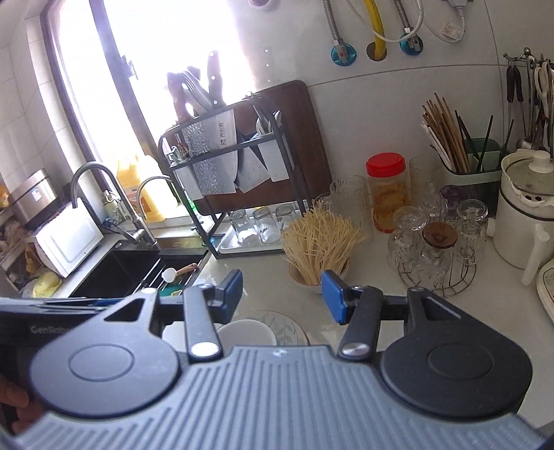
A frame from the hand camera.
**Depth reading at point [479, 335]? Reply in plain English.**
Point [479, 335] lies at roughly 5.0 cm from the camera.

**Depth reading at point [143, 134]? Reply in plain English.**
Point [143, 134] lies at roughly 89.5 cm from the camera.

**Depth reading at point [235, 257]? Reply in plain English.**
Point [235, 257] lies at roughly 68.5 cm from the camera.

**Depth reading at point [249, 213]? Reply in plain English.**
Point [249, 213] lies at roughly 71.6 cm from the camera.

